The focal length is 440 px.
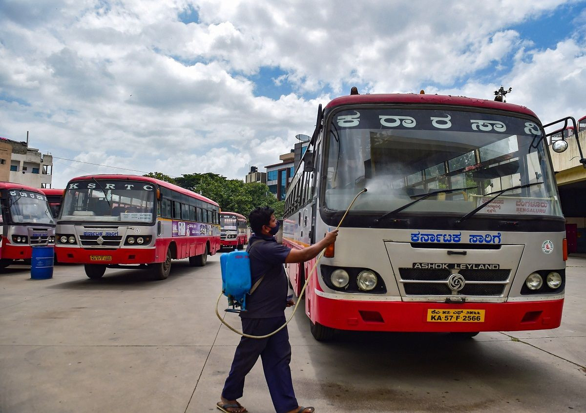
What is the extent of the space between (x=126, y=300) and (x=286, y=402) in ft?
20.8

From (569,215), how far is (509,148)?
109ft

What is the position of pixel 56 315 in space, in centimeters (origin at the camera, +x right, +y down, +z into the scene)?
(-381, 175, 713)

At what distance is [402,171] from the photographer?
439 centimetres

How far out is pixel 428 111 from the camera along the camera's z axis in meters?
4.66

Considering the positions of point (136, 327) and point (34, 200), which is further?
point (34, 200)

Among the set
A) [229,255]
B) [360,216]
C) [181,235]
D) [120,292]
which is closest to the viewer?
[229,255]

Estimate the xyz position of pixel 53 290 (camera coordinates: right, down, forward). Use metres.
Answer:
(-5.37, 1.88, 9.91)

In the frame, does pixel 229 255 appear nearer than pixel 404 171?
Yes

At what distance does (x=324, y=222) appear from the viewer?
4.37 metres

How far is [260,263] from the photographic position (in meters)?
3.45

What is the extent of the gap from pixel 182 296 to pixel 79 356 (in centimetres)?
451

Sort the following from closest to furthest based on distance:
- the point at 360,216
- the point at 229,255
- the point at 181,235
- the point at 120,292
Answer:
the point at 229,255, the point at 360,216, the point at 120,292, the point at 181,235

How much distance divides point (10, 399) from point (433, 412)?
11.6ft

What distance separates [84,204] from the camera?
35.1ft

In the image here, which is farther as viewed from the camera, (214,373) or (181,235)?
(181,235)

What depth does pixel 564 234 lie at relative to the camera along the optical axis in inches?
173

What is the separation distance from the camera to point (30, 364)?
4617 mm

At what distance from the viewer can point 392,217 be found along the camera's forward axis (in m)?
4.14

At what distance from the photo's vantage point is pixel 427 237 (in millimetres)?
4113

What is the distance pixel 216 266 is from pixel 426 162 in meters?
14.4

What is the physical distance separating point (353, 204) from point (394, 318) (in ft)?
3.69

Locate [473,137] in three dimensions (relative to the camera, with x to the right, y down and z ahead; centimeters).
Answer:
(186, -71, 457)
